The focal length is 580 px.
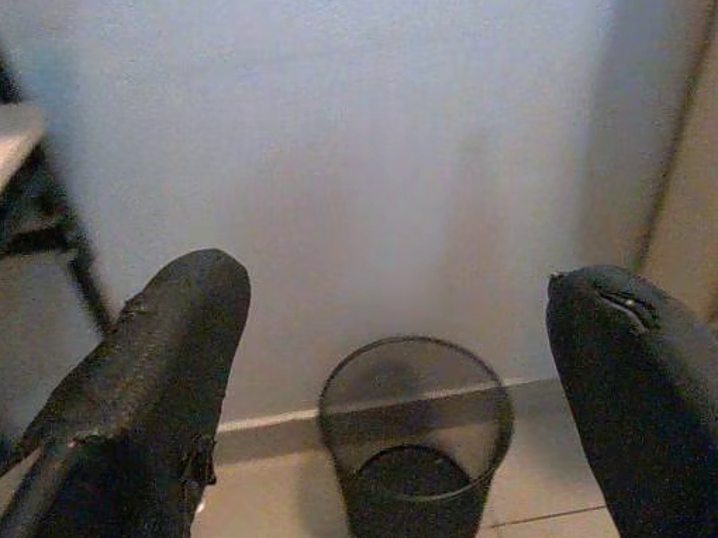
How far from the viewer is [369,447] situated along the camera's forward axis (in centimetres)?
96.9

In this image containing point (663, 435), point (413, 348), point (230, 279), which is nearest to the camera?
point (663, 435)

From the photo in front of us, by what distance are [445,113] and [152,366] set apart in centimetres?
65.2

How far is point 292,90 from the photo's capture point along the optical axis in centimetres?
63.2

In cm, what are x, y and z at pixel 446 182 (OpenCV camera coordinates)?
(11.1, -11.0, 73.5)

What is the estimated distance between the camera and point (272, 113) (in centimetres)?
64.4

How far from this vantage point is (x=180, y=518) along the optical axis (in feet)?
0.23

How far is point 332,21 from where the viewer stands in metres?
0.59

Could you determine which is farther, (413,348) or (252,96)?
(413,348)

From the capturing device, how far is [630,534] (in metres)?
0.08

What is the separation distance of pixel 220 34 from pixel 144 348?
1.915 feet

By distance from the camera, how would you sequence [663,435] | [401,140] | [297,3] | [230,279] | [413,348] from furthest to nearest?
1. [413,348]
2. [401,140]
3. [297,3]
4. [230,279]
5. [663,435]

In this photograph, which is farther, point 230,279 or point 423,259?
point 423,259

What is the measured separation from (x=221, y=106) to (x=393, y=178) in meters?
0.22

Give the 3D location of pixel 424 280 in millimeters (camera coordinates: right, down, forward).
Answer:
(92, 17, 831)

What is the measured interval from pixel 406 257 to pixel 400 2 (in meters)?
0.34

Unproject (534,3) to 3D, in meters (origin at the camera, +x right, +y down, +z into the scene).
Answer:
(0.188, -0.286, 0.613)

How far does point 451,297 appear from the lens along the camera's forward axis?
0.86m

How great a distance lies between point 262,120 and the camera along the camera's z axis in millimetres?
648

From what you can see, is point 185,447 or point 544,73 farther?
point 544,73

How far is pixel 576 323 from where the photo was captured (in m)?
0.09

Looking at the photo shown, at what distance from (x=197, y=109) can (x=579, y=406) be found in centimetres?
61.0

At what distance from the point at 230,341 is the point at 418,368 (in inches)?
33.38
